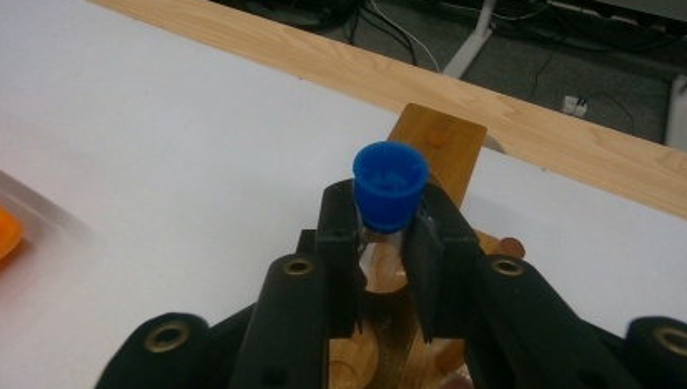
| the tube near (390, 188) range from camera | 2.9 in |
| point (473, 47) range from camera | 56.0 in |
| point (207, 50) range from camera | 12.9 in |
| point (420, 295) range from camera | 3.0 in |
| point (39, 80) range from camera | 11.7 in |
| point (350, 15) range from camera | 62.6 in |
